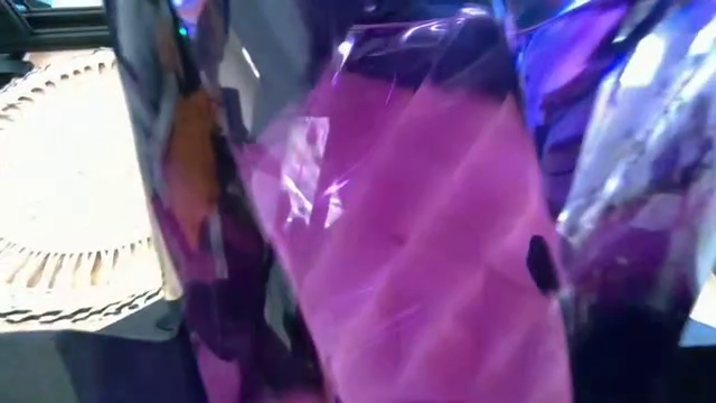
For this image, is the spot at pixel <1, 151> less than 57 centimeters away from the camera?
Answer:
Yes.
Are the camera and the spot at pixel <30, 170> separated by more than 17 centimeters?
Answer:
Yes.
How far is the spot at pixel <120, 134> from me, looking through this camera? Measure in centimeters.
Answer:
40.7 centimeters.
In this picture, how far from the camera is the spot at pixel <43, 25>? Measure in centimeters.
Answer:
50.7 centimeters.
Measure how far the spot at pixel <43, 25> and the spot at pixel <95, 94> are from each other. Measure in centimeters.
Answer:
17.9 centimeters.
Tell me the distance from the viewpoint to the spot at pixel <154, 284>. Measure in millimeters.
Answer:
312 millimeters.
